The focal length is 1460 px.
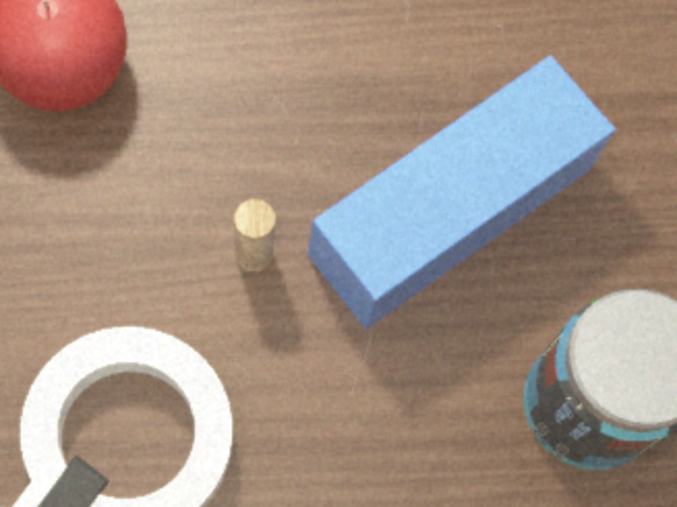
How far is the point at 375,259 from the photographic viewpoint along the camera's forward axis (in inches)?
31.02

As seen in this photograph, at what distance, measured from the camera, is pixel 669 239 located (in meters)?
0.869

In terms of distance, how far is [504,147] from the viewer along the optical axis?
0.812 meters

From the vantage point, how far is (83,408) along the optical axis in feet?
2.674

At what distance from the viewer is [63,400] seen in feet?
2.597

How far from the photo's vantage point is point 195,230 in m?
0.852

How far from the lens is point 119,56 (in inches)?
32.75

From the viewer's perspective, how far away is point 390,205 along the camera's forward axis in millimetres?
798

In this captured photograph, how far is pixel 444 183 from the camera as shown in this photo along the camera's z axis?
80.4 cm
